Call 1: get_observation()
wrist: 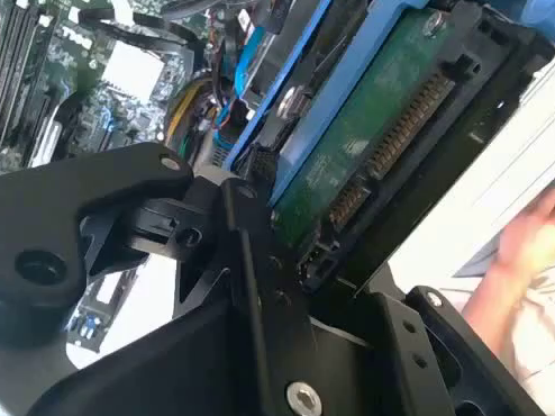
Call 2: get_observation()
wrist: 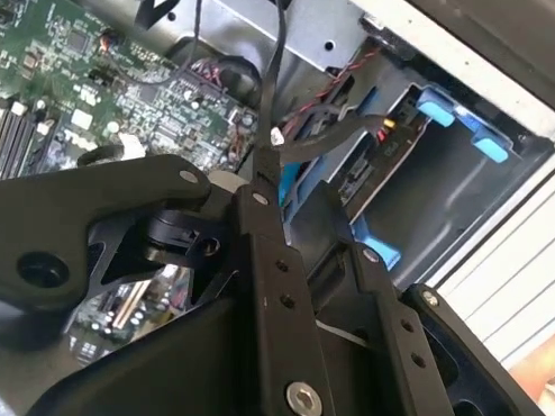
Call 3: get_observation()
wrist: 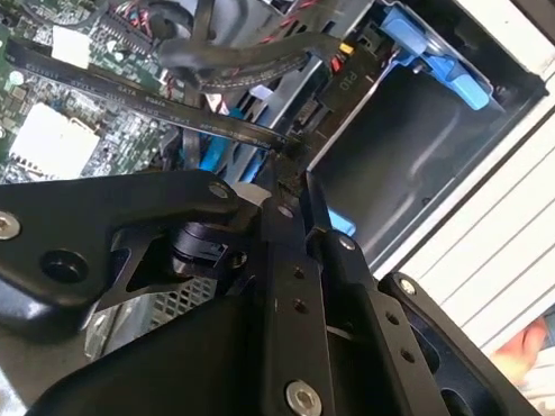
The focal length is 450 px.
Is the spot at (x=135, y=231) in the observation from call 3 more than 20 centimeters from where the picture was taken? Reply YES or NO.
NO
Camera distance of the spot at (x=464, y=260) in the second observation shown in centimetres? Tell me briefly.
Around 21.7 centimeters.
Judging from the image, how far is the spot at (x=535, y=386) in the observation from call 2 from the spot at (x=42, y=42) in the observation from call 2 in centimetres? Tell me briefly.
Looks like 69.8 centimeters.
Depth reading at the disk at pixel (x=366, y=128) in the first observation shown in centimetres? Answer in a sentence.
The camera is 10.1 centimeters from the disk at pixel (x=366, y=128) in the first observation shown.
